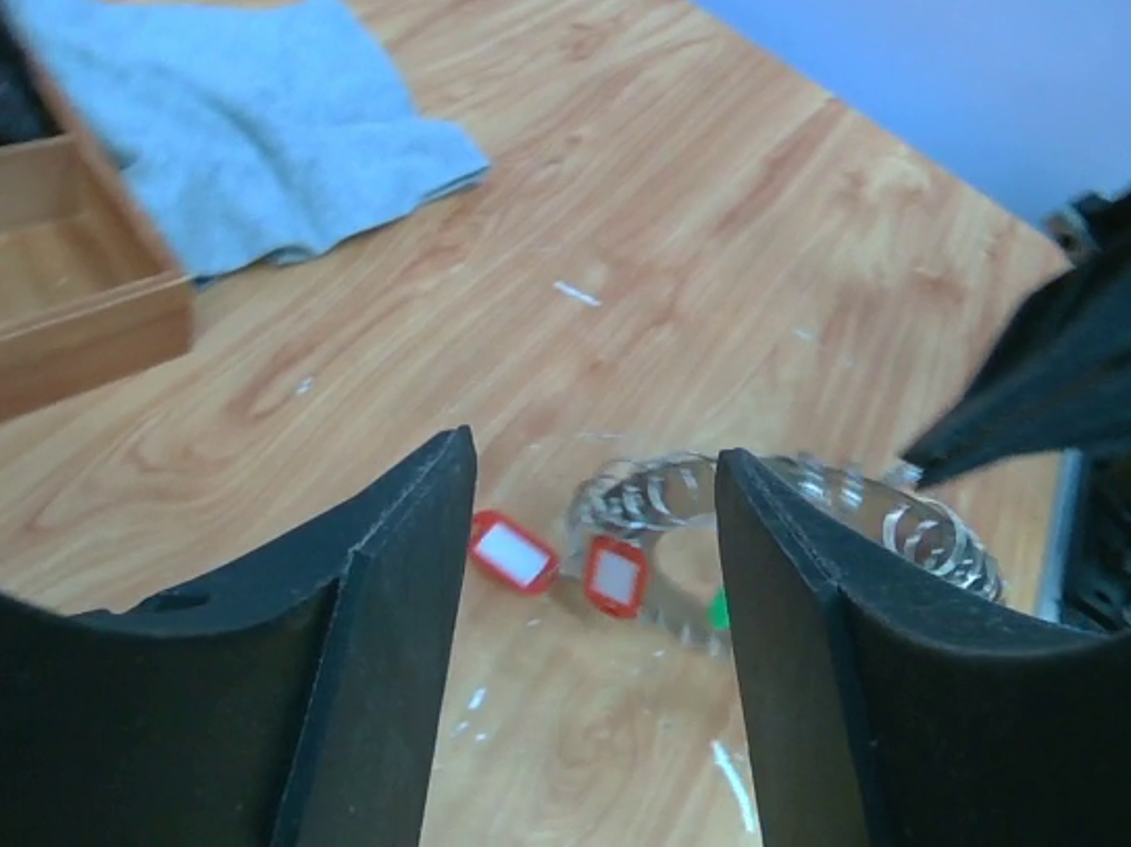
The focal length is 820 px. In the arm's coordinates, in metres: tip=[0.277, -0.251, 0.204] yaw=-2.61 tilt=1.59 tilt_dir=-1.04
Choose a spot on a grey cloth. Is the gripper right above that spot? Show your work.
Grey cloth: at (263, 130)
Going straight down, the gripper lands at: (430, 740)
Gap right in the image ≈ -0.129 m
Gap up in the image ≈ 0.260 m
Image right, in the arm's axes = (cos(yaw), sin(yaw)) = (cos(-2.61), sin(-2.61)) = (-0.862, -0.507)
Image up, in the arm's axes = (-sin(yaw), cos(yaw)) = (0.507, -0.862)
Move = gap right × image right + gap up × image up = -0.129 × (-0.862, -0.507) + 0.260 × (0.507, -0.862) = (0.243, -0.159) m
Goal = tip + move = (0.277, -0.251) + (0.243, -0.159) = (0.520, -0.410) m
Distance to move = √(0.243² + (-0.159)²) = 0.290 m
Lined up (within 0.02 m)? 0.290 ≥ 0.02, so no
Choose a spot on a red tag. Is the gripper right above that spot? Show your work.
Red tag: at (509, 554)
Going straight down, the gripper lands at: (430, 740)
Gap right in the image ≈ 0.021 m
Gap up in the image ≈ 0.073 m
Image right, in the arm's axes = (cos(yaw), sin(yaw)) = (cos(-2.61), sin(-2.61)) = (-0.862, -0.507)
Image up, in the arm's axes = (-sin(yaw), cos(yaw)) = (0.507, -0.862)
Move = gap right × image right + gap up × image up = 0.021 × (-0.862, -0.507) + 0.073 × (0.507, -0.862) = (0.019, -0.074) m
Goal = tip + move = (0.277, -0.251) + (0.019, -0.074) = (0.296, -0.325) m
Distance to move = √(0.019² + (-0.074)²) = 0.076 m
Lined up (within 0.02 m)? 0.076 ≥ 0.02, so no
